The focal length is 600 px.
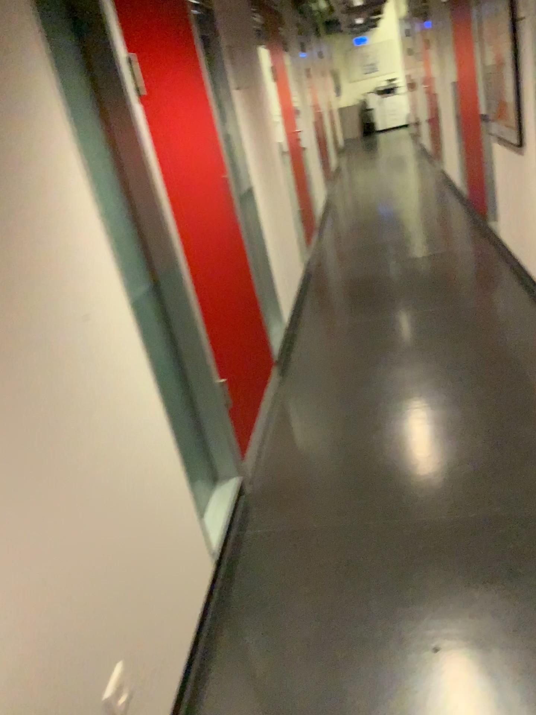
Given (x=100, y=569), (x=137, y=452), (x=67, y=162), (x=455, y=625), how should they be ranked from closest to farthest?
(x=100, y=569)
(x=67, y=162)
(x=137, y=452)
(x=455, y=625)

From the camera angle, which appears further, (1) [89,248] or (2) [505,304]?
(2) [505,304]

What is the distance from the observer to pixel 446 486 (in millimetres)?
2182

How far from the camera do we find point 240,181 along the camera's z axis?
3.23 meters

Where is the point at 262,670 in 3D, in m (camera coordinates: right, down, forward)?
(-0.01, 0.89, 1.65)

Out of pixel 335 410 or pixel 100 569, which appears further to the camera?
pixel 335 410

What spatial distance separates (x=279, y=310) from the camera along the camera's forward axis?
12.8 ft

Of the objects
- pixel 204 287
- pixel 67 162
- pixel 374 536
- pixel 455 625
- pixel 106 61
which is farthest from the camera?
pixel 204 287

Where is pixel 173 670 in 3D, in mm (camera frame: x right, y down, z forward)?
(-248, 850, 1578)

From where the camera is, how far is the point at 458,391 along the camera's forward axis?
2773 mm

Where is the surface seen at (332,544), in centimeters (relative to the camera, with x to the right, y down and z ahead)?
(22, 67, 204)

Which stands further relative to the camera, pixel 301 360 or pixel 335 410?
pixel 301 360

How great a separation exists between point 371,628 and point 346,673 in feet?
0.50

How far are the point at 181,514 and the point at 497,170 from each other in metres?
3.22

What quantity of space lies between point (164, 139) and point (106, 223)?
0.46 m

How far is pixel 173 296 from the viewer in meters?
2.07

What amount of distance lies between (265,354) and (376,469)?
1.09 metres

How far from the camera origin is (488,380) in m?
2.80

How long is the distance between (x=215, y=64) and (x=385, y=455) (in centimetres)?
216

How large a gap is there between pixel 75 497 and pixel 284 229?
11.5ft

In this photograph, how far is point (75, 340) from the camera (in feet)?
4.32

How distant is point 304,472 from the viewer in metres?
2.46

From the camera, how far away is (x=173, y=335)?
6.94 feet
